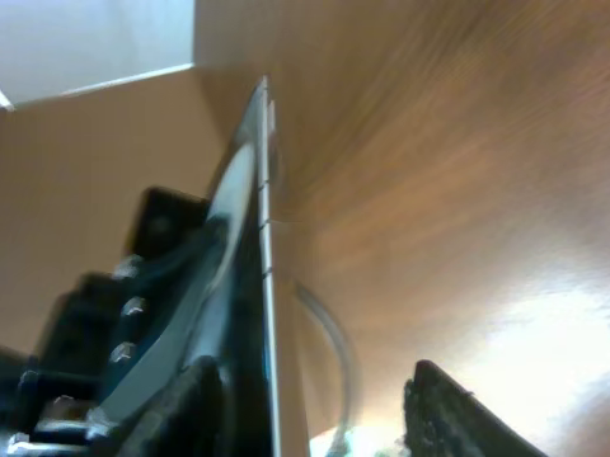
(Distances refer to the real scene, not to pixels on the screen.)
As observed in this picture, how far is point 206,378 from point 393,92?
28.5cm

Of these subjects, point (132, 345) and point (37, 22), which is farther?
point (37, 22)

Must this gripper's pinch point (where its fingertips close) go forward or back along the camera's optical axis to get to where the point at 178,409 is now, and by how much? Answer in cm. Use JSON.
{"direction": "back", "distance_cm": 2.6}

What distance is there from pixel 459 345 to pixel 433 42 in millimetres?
238

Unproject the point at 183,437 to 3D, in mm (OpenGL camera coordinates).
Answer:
(-21, -36, -72)

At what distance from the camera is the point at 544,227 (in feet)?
0.76

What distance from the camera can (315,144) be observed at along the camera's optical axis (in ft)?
1.55

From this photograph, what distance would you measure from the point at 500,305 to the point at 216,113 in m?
0.70

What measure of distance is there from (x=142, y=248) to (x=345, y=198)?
26.6 centimetres

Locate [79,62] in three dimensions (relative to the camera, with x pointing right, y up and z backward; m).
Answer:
(-0.413, 0.305, -0.765)

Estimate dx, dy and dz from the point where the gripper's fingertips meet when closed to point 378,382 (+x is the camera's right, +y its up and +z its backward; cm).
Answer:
(9.1, -16.4, -43.3)

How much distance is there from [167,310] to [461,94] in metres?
0.22

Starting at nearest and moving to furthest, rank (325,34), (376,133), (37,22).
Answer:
(376,133) → (325,34) → (37,22)

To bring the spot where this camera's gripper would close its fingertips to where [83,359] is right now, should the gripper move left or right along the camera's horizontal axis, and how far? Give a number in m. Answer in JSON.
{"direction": "left", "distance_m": 0.091}

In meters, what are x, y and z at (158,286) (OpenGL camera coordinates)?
(-0.057, -0.022, -0.162)

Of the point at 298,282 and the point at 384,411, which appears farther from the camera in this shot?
the point at 298,282

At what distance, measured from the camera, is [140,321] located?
15.9 centimetres

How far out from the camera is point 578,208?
0.688 feet

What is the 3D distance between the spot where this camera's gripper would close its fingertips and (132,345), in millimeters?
88

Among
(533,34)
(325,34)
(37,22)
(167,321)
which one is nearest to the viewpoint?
(167,321)

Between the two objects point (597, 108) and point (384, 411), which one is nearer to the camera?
point (597, 108)

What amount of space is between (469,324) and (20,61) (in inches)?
31.90

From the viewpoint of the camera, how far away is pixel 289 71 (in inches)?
18.79

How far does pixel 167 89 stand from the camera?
890 mm

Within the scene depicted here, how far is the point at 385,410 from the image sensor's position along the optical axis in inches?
20.89

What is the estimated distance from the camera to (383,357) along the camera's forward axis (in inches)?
19.20

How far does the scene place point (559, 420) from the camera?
26.7 cm
